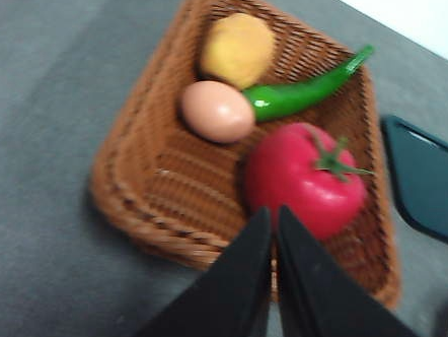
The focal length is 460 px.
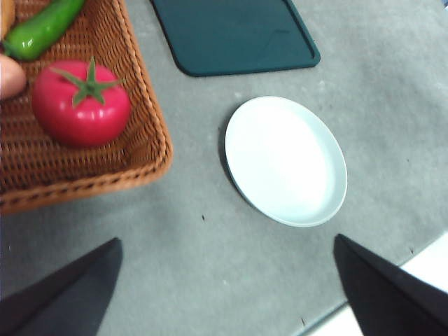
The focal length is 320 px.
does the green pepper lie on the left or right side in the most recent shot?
Left

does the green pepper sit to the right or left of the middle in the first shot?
Right

